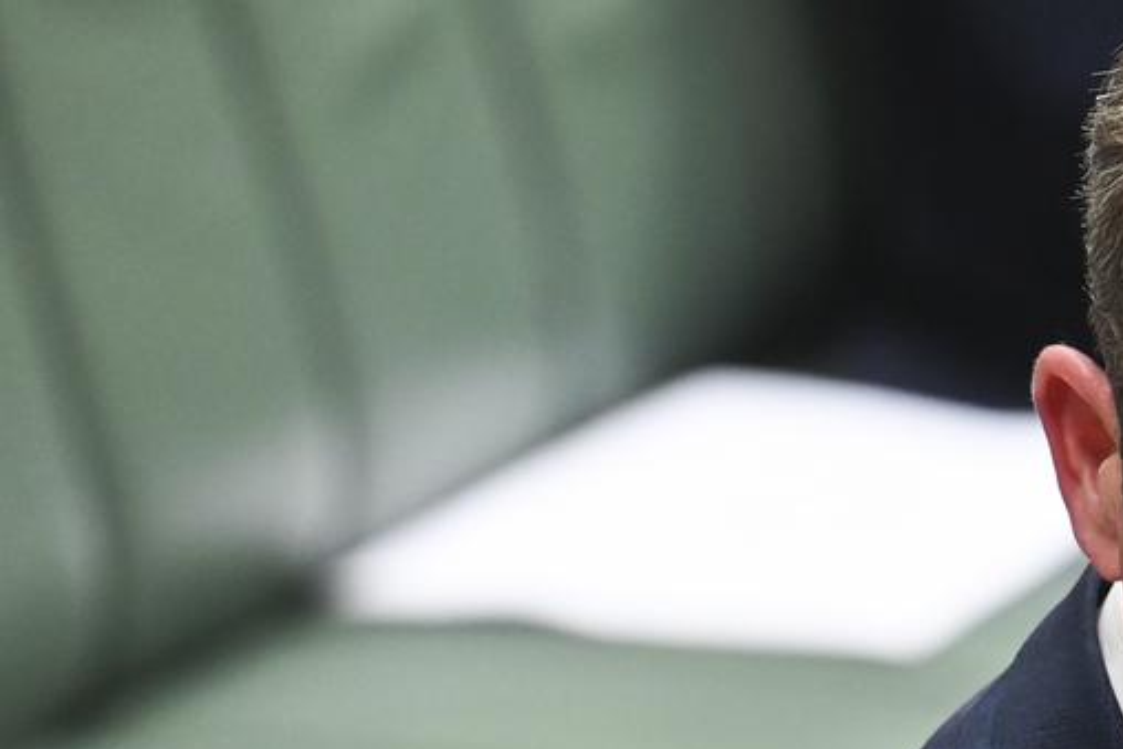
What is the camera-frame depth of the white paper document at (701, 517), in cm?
955.1
